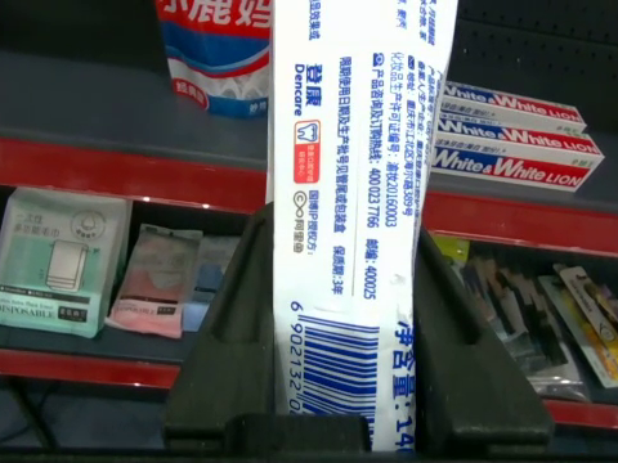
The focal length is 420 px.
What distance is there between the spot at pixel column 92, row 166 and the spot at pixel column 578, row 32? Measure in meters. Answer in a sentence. The straight-line distance between the spot at pixel column 92, row 166 and the spot at pixel column 578, row 32 is 0.635 m.
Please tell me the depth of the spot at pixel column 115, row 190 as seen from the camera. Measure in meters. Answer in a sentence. The range from the camera to the spot at pixel column 115, row 190 is 0.360 m.
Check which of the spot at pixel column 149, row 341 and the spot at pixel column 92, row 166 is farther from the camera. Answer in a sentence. In this photo, of the spot at pixel column 149, row 341 and the spot at pixel column 92, row 166, the more distant one is the spot at pixel column 149, row 341.
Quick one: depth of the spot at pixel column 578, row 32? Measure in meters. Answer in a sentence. Relative to the camera, the spot at pixel column 578, row 32 sits at a depth of 0.589 m.
